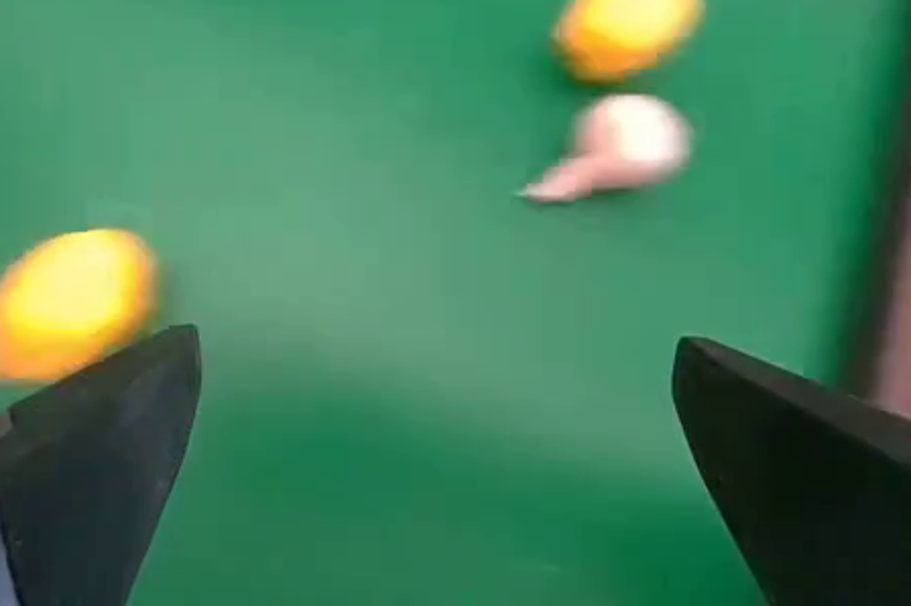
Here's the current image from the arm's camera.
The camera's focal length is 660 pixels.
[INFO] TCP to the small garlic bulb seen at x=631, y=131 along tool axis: 0.219 m
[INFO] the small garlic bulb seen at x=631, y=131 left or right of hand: Right
